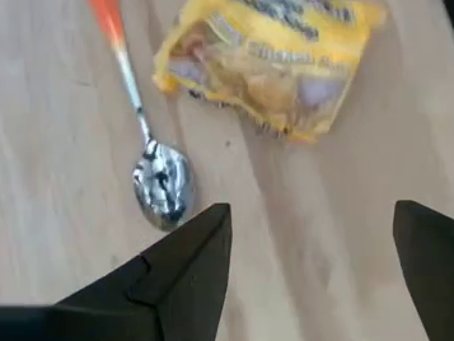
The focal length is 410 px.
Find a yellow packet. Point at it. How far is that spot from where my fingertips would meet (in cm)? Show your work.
Where the fingertips would meet: pixel (309, 215), depth ~ 11.0 cm
Yellow packet: pixel (261, 51), depth ~ 26.8 cm
Forward = object depth - fingertip depth = 26.8 - 11.0 = 15.8 cm
Right of the fingertips ~ -1.7 cm
Down from the fingertips ~ -7.8 cm
Distance = sqrt(forward**2 + right**2 + down**2) = sqrt(15.8**2 + (-1.7)**2 + (-7.8)**2) = 17.7 cm
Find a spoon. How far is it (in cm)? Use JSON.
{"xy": [162, 174], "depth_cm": 27.4}
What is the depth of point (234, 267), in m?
0.287
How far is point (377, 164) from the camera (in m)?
0.305
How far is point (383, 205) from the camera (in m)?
0.301
